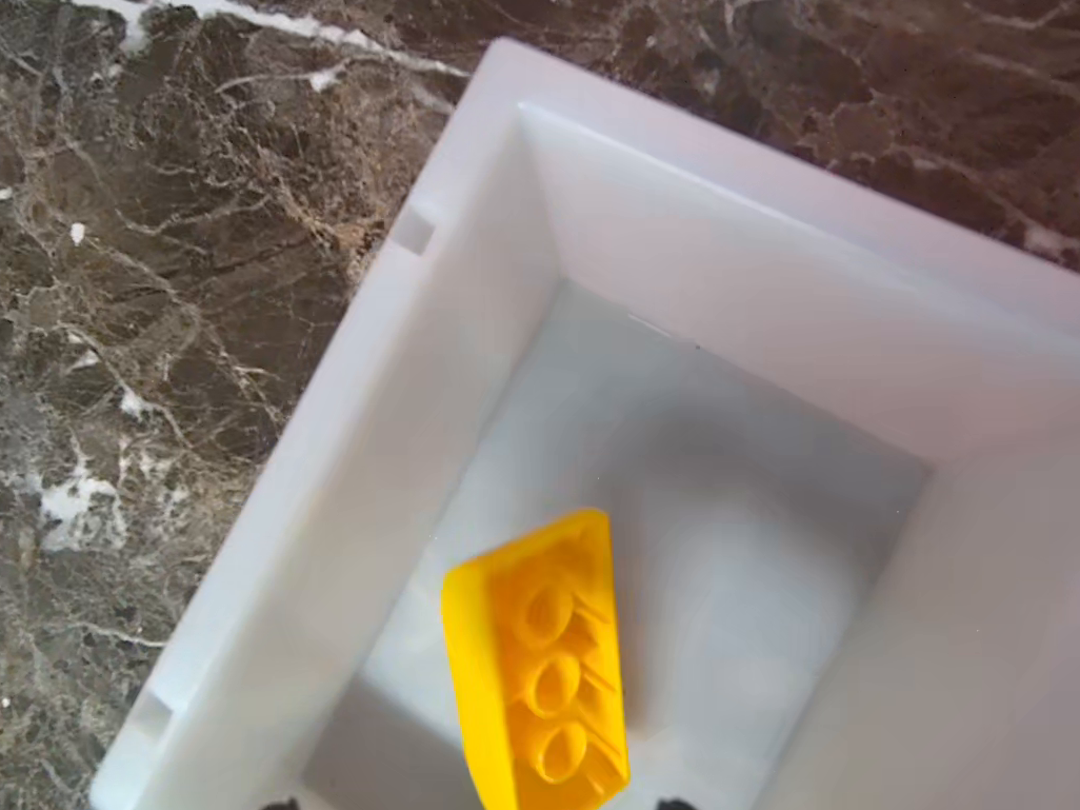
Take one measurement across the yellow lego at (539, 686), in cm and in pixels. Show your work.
Actual span ≈ 3.6 cm
Opposite edges: (455, 693), (621, 680)
Apparent span = √((621 − 455)² + (693 − 680)²) = 167 px
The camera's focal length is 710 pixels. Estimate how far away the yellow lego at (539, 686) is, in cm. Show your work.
Depth = focal length × actual span ÷ apparent span = 710 × 3.6 ÷ 167 = 15.3 cm
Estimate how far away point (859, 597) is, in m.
0.17
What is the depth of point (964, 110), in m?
0.18
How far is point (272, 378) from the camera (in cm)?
21.2
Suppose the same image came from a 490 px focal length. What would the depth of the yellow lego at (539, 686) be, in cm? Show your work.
Depth = focal length × actual span ÷ apparent span = 490 × 3.6 ÷ 167 = 10.6 cm
